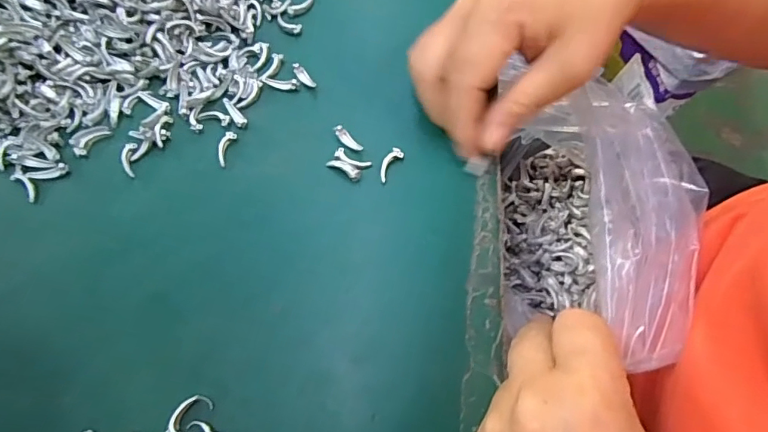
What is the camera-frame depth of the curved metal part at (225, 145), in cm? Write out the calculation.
Opposite edges: (234, 132), (220, 165)
True span across the line of sight: about 2.0 cm
Span in the image = sqrt((234 - 220)^2 + (165 - 132)^2) = 36 px
Focal length: about 470 px
Depth = focal length * true span / span in the image = 470 * 2.0 / 36 = 26.1 cm
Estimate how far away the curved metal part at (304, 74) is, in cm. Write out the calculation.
Opposite edges: (293, 63), (313, 88)
True span across the line of sight: about 1.9 cm
Span in the image = sqrt((313 - 293)^2 + (88 - 63)^2) = 32 px
Depth = focal length * true span / span in the image = 470 * 1.9 / 32 = 27.9 cm
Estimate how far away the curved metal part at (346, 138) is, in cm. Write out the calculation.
Opposite edges: (334, 127), (358, 151)
True span across the line of sight: about 1.9 cm
Span in the image = sqrt((358 - 334)^2 + (151 - 127)^2) = 34 px
Depth = focal length * true span / span in the image = 470 * 1.9 / 34 = 26.3 cm
